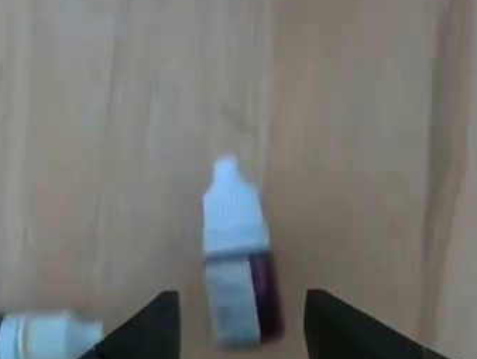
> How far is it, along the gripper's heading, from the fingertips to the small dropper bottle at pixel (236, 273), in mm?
7 millimeters
